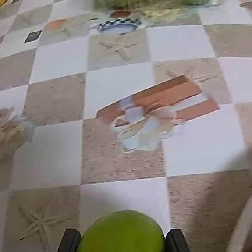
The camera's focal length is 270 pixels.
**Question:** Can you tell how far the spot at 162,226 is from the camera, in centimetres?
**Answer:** Maybe 17.8 cm.

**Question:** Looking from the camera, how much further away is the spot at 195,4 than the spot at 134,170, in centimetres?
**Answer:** Something like 11.5 cm.

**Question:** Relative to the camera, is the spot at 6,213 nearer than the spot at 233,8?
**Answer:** Yes.

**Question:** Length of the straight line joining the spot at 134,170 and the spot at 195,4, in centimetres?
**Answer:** That's roughly 24.3 cm.

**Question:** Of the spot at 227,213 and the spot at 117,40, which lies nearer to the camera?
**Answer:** The closer one is the spot at 227,213.

